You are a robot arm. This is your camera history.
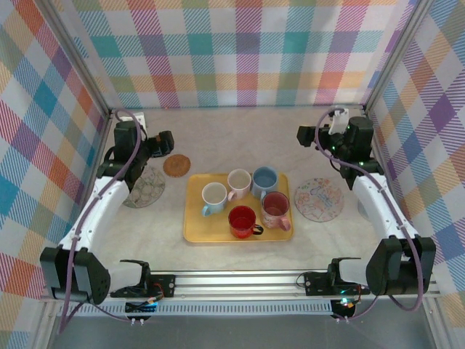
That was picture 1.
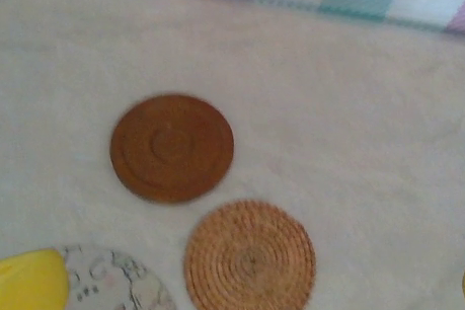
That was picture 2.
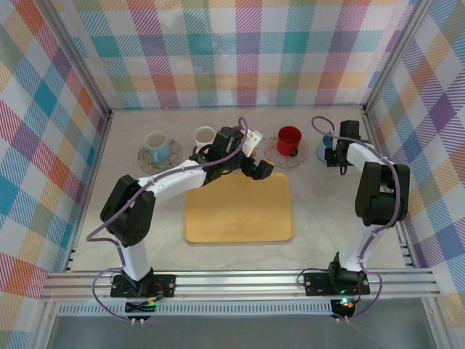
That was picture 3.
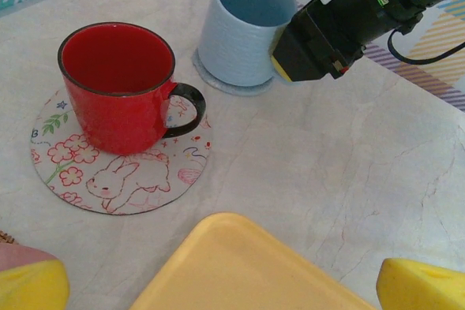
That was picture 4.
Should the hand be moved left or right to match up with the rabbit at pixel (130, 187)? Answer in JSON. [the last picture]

{"answer": "left"}

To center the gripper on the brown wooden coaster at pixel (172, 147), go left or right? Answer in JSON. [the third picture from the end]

{"answer": "left"}

